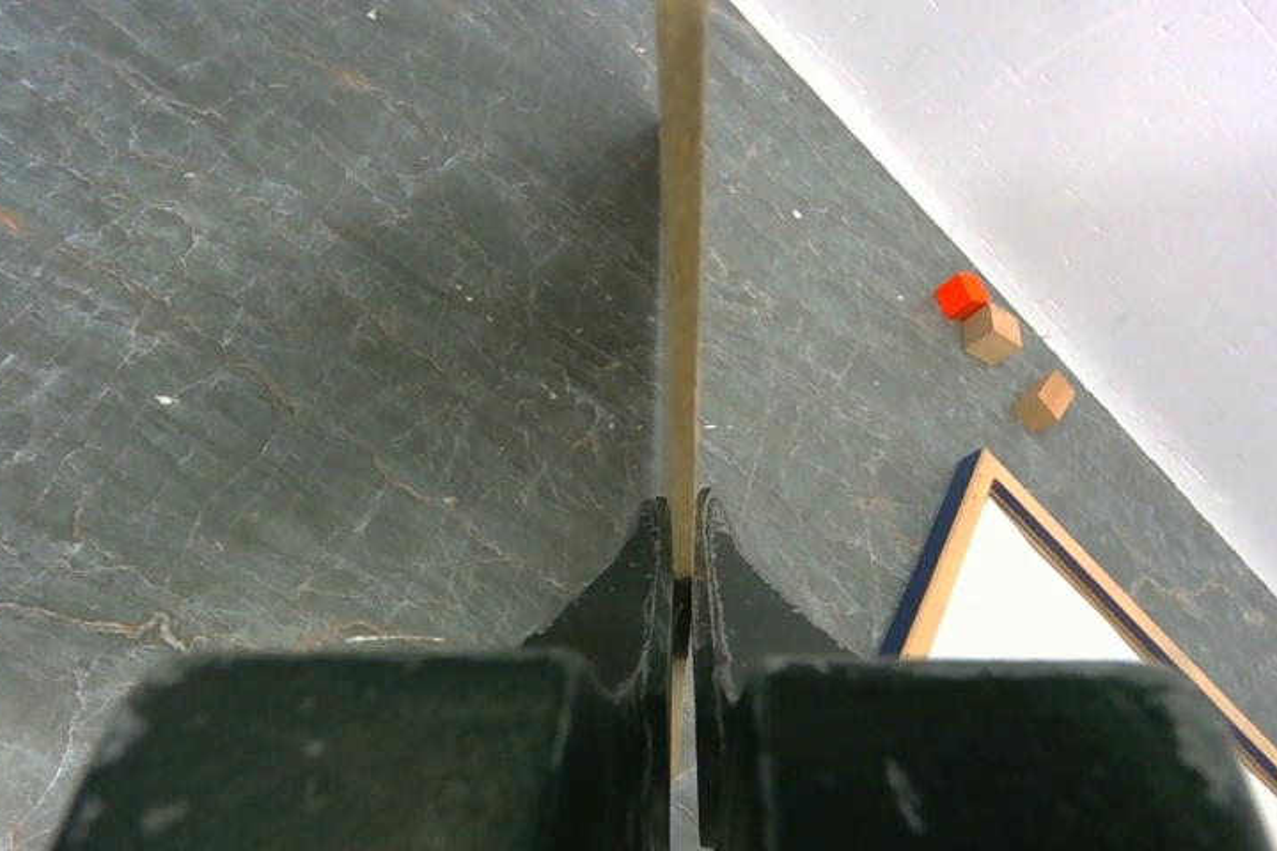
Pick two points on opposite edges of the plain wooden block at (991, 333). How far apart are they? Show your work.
Actual size ~ 4.3 cm
Opposite edges: (966, 350), (1015, 319)
Size in pixels = sqrt((1015 - 966)**2 + (350 - 319)**2) = 58 px
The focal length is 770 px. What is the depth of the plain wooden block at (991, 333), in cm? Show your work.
Distance from the camera = focal length * actual size / size in pixels = 770 * 4.3 / 58 = 57.1 cm
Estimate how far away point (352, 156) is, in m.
0.363
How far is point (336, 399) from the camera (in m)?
0.305
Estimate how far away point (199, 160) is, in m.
0.321
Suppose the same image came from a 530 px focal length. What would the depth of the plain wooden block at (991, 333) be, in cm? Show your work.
Distance from the camera = focal length * actual size / size in pixels = 530 * 4.3 / 58 = 39.3 cm
